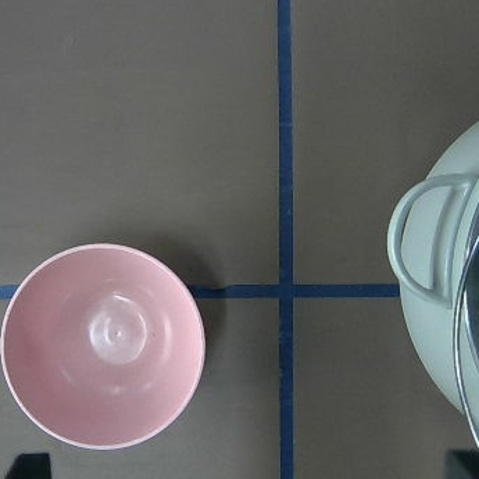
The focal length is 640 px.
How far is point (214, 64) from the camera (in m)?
0.471
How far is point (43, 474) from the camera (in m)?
0.138
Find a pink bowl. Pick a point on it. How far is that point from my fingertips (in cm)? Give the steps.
Where the fingertips would meet: pixel (243, 467), depth ≈ 16.0 cm
Pink bowl: pixel (102, 325), depth ≈ 46.7 cm
Forward = object depth - fingertip depth = 46.7 - 16.0 = 30.7 cm
Right of the fingertips ≈ -8.0 cm
Down from the fingertips ≈ 0.9 cm
Total distance = sqrt(forward^2 + right^2 + down^2) = sqrt(30.7^2 + (-8.0)^2 + 0.9^2) = 31.7 cm
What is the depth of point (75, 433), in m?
0.427
